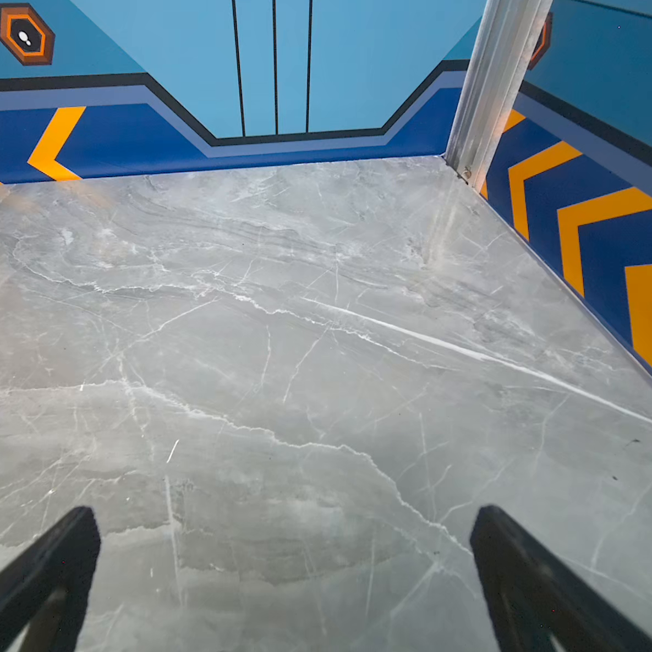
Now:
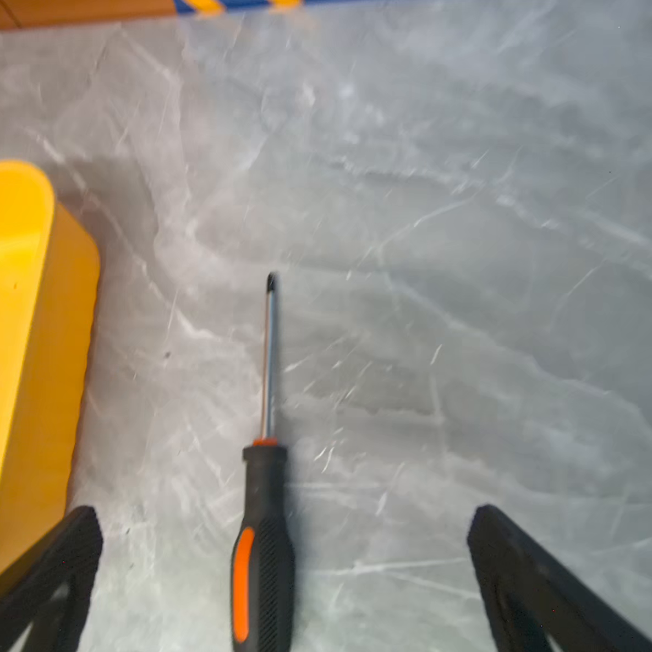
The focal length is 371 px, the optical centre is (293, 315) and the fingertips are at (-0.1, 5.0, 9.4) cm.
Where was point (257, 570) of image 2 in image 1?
out of view
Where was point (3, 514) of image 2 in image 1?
out of view
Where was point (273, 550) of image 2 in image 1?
out of view
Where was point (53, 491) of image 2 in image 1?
out of view
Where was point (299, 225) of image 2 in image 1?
[31, 346]
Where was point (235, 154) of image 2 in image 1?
out of view
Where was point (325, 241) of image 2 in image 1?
[59, 358]
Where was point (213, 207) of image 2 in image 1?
out of view
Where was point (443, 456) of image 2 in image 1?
[175, 577]
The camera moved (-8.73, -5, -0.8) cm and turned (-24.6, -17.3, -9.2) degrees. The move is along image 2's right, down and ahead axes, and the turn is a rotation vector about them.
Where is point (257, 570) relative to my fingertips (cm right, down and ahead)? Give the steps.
Same point in image 1: out of view, so can't triangulate
Depth ≈ 17.1 cm
Right of the camera ≈ -1.7 cm
Down from the camera ≈ 11.0 cm
Offset = (right, down, depth) - fingertips = (-1.7, 11.0, 17.1) - (-0.1, 5.0, 9.4) = (-1.6, 6.0, 7.7) cm
Would the fingertips close on that exact spot? no
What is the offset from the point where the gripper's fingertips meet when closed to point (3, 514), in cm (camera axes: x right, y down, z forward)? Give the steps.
Same point in image 1: out of view, so can't triangulate
Depth ≈ 16.9 cm
Right of the camera ≈ -13.3 cm
Down from the camera ≈ 8.6 cm
Offset = (right, down, depth) - fingertips = (-13.3, 8.6, 16.9) - (-0.1, 5.0, 9.4) = (-13.2, 3.6, 7.5) cm
Would the fingertips close on that exact spot? no
